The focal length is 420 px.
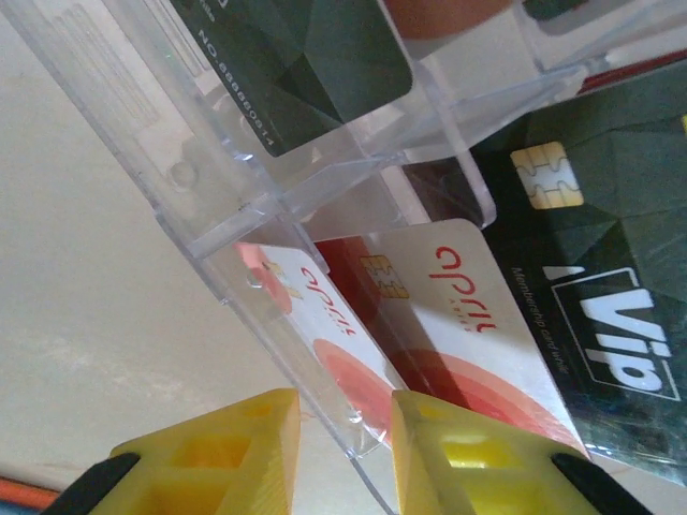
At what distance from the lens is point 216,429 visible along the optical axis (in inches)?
2.84

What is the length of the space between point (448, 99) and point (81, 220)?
0.344 feet

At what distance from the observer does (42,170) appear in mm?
112

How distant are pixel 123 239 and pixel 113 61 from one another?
4.8cm

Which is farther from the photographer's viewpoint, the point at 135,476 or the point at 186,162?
the point at 186,162

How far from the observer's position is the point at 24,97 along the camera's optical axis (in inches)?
4.23

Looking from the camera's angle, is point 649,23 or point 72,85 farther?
point 72,85

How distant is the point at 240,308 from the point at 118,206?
4.6 cm

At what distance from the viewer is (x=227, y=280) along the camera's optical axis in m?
0.130

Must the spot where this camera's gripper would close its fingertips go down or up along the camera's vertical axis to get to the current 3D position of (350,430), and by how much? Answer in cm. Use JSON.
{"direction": "down", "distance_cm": 2.9}

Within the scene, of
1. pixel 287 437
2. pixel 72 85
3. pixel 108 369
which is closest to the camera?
pixel 287 437

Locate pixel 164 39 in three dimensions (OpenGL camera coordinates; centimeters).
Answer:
(-4.7, 5.8, -11.0)

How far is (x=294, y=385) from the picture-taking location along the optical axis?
14.4 centimetres

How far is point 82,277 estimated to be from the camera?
0.398ft

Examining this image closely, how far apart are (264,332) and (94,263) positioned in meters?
0.054

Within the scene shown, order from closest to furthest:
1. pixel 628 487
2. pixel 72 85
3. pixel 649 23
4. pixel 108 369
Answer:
1. pixel 649 23
2. pixel 72 85
3. pixel 108 369
4. pixel 628 487

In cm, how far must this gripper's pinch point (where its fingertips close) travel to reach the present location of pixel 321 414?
5.9

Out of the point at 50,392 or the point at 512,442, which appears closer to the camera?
the point at 512,442

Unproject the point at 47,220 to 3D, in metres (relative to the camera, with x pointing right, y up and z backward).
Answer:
(-0.081, 0.010, -0.116)

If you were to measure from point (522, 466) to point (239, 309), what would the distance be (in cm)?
9.4

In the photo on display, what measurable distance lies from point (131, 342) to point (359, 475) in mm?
96

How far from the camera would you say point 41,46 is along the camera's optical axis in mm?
105

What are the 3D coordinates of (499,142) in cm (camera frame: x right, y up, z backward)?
(2.4, 1.7, -6.3)

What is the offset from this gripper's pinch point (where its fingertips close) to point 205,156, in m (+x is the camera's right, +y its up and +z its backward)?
(-0.040, 0.062, -0.026)

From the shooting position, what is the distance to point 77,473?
136mm

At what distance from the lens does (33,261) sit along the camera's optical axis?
0.118 m

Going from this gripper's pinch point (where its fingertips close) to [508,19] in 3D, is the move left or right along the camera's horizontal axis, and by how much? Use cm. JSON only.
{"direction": "right", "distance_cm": 2.2}
